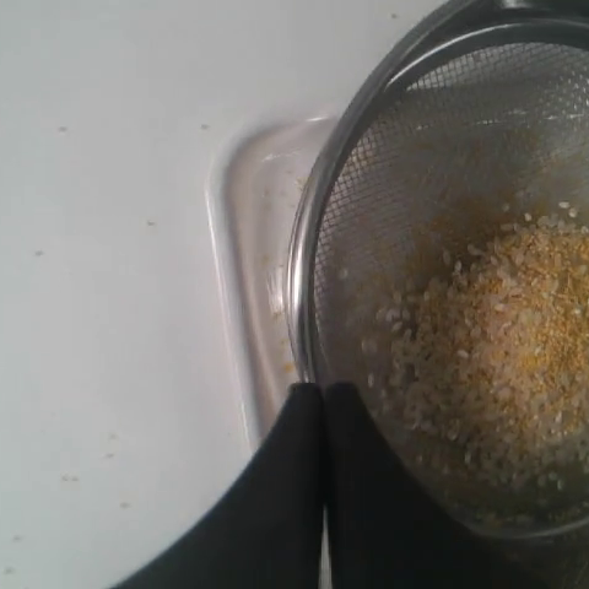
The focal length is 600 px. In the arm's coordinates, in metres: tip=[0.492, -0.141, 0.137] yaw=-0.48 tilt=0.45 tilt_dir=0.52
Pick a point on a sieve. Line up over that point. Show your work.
Sieve: pixel (520, 104)
Spot straight below the gripper: (246, 357)
Error right in the picture ≈ 0.091 m
Error up in the picture ≈ 0.090 m
Picture right, in the arm's axes = (cos(yaw), sin(yaw)) = (cos(-0.48), sin(-0.48)) = (0.887, -0.462)
Picture up, in the arm's axes = (-sin(yaw), cos(yaw)) = (0.462, 0.887)
Move = error right * picture right + error up * picture up = 0.091 * (0.887, -0.462) + 0.090 * (0.462, 0.887) = (0.122, 0.038) m
Target = tip + move = (0.492, -0.141) + (0.122, 0.038) = (0.614, -0.103) m
Length of the move = sqrt(0.122^2 + 0.038^2) = 0.128 m
Lined up before moving (within 0.02 m)? 0.128 >= 0.02, so no
